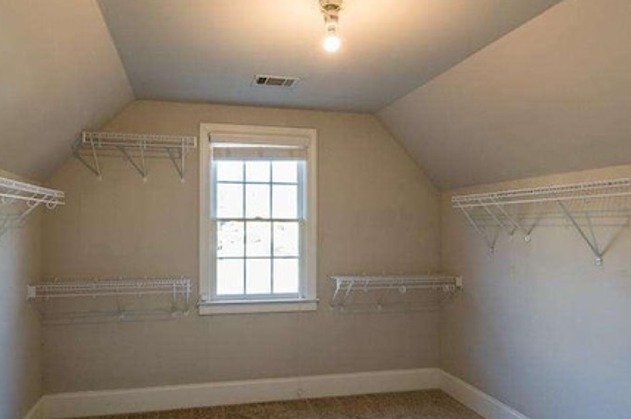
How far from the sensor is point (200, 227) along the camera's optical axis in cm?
371

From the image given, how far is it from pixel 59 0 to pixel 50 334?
8.27 ft

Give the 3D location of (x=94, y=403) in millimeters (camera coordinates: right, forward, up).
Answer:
(-1547, 3504, -1355)

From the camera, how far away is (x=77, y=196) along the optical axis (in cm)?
349

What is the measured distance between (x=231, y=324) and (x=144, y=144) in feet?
4.88

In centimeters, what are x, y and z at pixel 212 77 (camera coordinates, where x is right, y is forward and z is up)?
(-65, 306, 83)

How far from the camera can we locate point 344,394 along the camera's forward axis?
155 inches

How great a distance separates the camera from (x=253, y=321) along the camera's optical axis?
12.5 feet

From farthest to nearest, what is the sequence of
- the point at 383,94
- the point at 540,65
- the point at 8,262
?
the point at 383,94
the point at 8,262
the point at 540,65

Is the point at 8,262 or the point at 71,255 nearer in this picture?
the point at 8,262

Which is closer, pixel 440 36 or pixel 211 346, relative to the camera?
pixel 440 36

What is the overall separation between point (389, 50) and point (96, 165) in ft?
7.32

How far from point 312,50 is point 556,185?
154cm

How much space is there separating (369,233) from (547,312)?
148cm

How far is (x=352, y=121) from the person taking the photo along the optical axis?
13.2 ft

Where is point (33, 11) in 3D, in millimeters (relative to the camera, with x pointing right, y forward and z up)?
(-994, 1697, 700)

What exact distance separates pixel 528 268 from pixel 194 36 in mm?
2447

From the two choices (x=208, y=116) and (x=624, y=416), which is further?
(x=208, y=116)

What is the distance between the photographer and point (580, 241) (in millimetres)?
2788

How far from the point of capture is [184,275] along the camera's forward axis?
3.69m

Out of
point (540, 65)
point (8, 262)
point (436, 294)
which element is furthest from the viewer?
point (436, 294)

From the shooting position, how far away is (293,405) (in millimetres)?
3740

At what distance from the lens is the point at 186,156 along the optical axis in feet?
12.1
